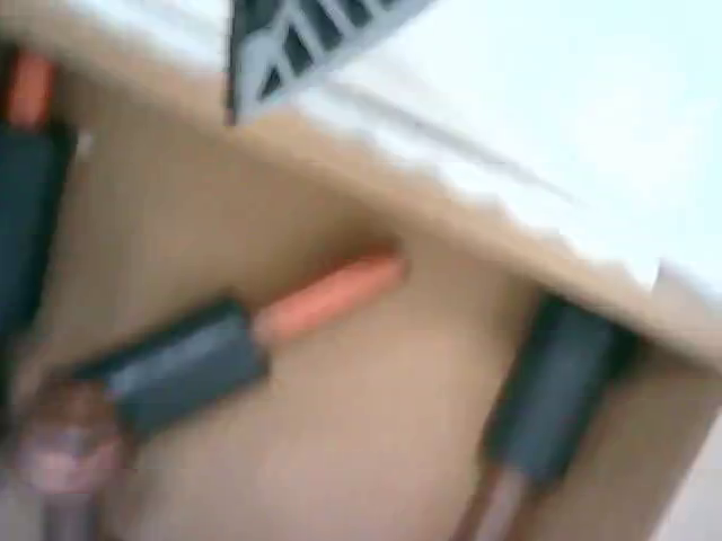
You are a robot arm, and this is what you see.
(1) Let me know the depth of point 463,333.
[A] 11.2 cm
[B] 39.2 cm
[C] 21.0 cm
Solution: C
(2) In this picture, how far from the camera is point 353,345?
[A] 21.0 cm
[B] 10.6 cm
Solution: A
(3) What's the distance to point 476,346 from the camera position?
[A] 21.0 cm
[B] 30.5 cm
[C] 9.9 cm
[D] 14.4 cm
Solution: A
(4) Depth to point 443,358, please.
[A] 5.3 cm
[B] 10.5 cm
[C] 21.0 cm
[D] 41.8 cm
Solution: C
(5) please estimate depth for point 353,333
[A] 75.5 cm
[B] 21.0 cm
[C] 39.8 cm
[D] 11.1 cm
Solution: B
